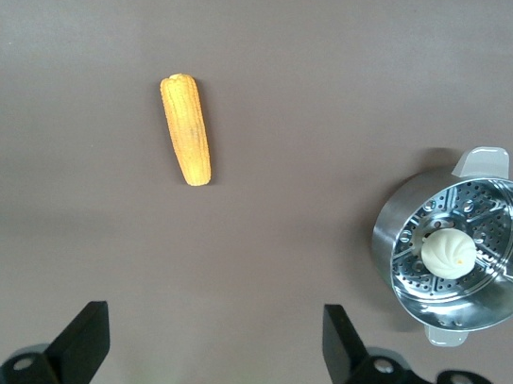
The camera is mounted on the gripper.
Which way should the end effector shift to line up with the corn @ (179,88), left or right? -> left
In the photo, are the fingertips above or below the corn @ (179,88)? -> below
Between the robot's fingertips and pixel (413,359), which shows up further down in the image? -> pixel (413,359)
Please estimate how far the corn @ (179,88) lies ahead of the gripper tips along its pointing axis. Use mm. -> 334 mm
